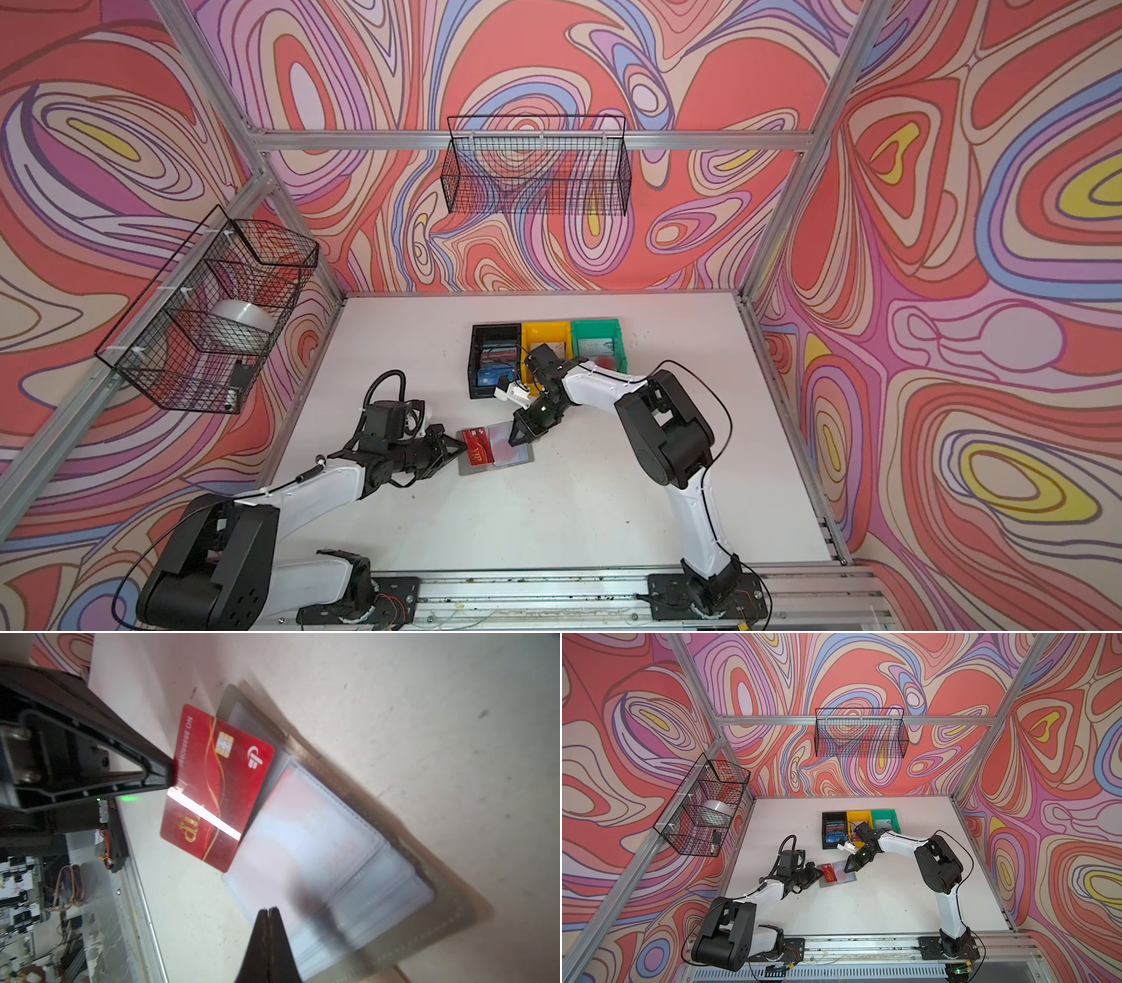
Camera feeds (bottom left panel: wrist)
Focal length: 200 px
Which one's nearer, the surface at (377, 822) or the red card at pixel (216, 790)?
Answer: surface at (377, 822)
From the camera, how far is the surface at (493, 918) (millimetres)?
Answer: 65
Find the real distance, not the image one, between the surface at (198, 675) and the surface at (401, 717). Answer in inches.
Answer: 5.9
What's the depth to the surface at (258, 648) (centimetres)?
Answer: 11.7
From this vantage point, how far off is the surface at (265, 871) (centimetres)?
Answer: 11.4
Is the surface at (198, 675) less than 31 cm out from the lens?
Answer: yep
